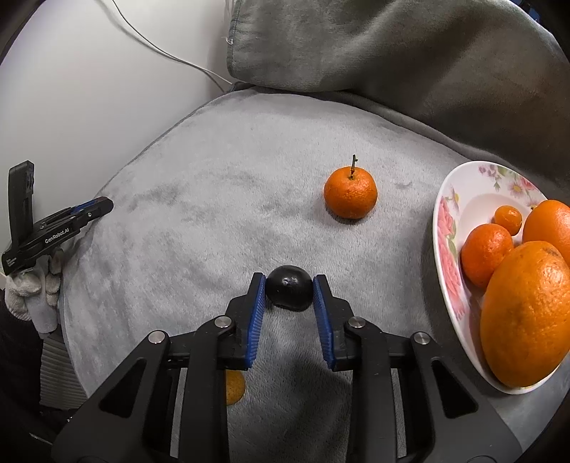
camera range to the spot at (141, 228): 17.7 cm.
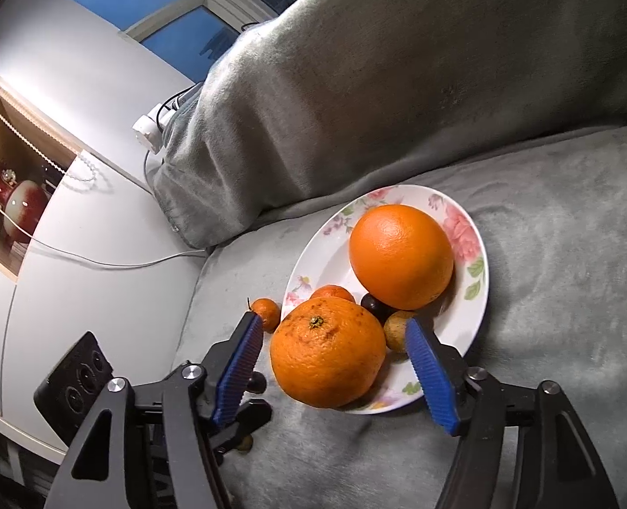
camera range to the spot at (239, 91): 21.8 cm.
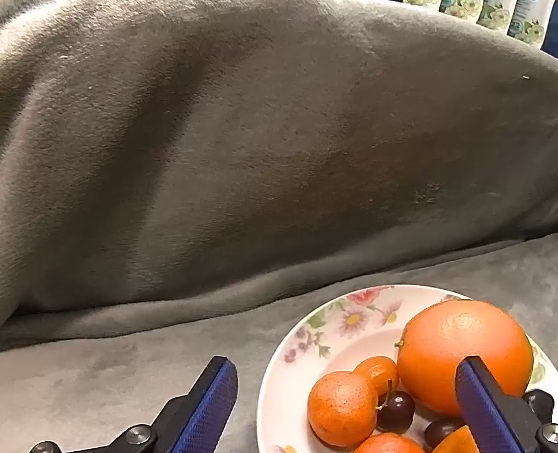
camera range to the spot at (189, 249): 21.1 cm.
